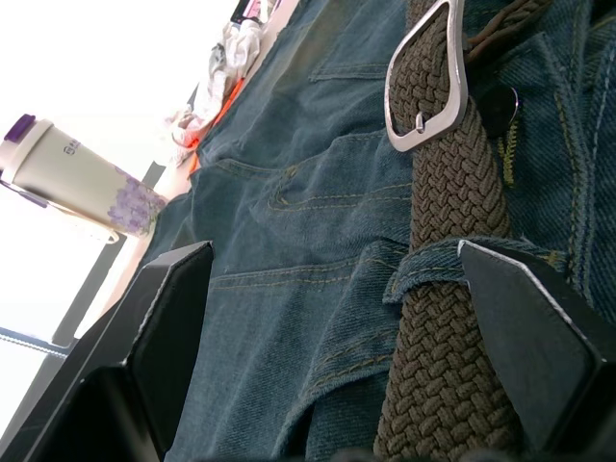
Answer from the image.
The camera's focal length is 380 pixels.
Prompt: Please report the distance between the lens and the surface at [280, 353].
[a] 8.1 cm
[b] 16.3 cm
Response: b

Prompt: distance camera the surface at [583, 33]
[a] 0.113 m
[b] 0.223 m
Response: a

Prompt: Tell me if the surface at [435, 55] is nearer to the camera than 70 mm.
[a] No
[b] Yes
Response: a

